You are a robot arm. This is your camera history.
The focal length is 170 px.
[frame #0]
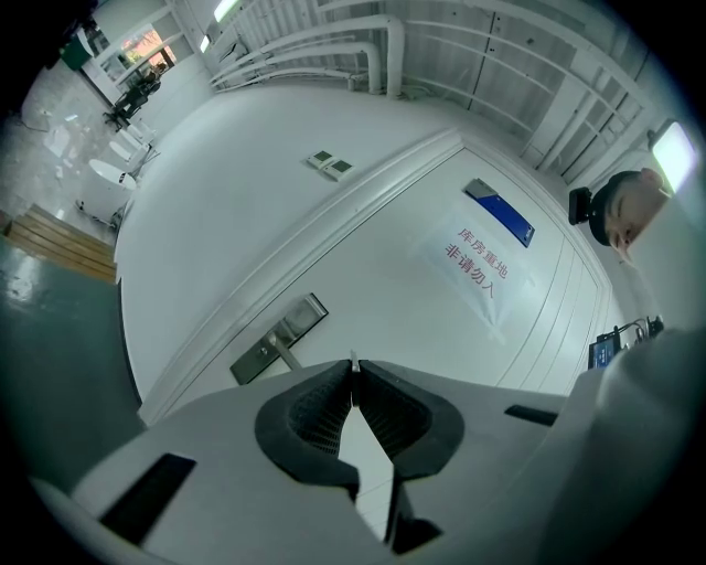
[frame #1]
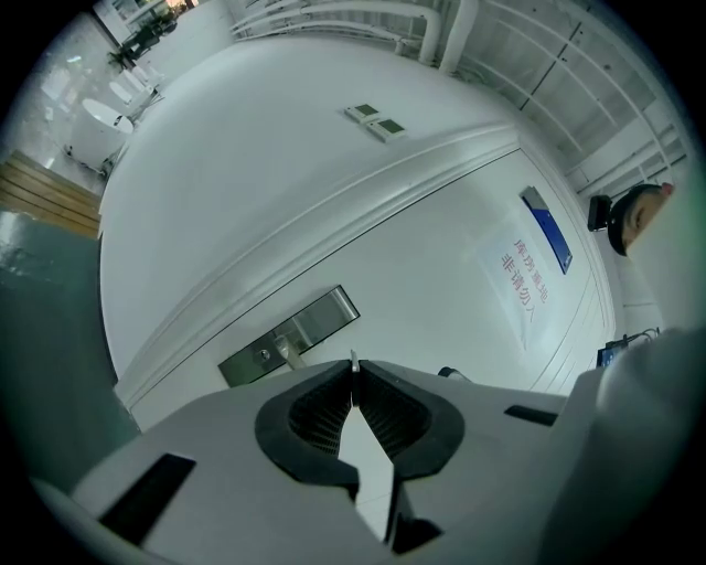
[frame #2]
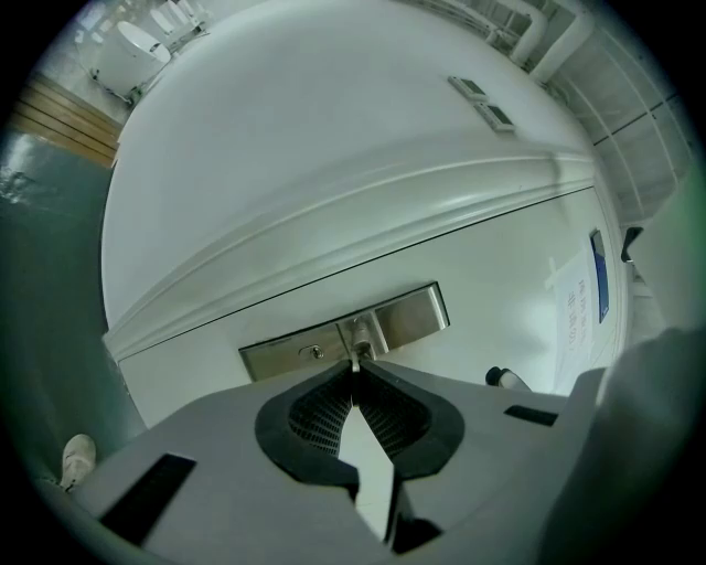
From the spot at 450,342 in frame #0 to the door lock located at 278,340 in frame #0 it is 403 mm.
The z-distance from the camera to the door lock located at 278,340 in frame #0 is 345 mm.
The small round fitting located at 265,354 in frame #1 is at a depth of 282 mm.
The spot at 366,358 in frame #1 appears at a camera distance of 294 mm.
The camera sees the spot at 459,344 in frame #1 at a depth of 292 mm.
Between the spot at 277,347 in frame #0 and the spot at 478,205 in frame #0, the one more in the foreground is the spot at 277,347 in frame #0.
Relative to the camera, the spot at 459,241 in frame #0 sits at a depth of 421 mm.
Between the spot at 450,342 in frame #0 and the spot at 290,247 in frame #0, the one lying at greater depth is the spot at 290,247 in frame #0.
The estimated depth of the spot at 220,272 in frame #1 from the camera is 291 mm.
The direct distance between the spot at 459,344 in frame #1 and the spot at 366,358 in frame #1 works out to 190 mm.
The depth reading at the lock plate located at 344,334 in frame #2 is 218 mm.
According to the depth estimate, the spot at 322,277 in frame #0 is 433 mm from the camera.
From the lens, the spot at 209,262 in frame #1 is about 299 mm away.
